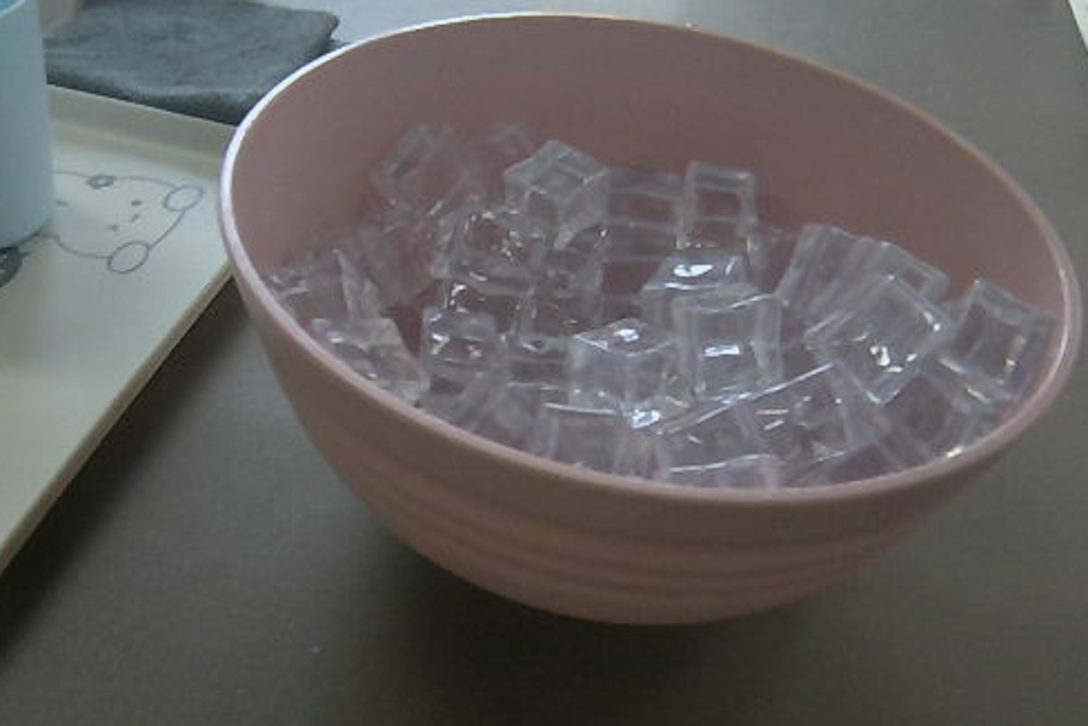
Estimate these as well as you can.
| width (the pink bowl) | 16.4 cm. |
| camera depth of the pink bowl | 18.3 cm. |
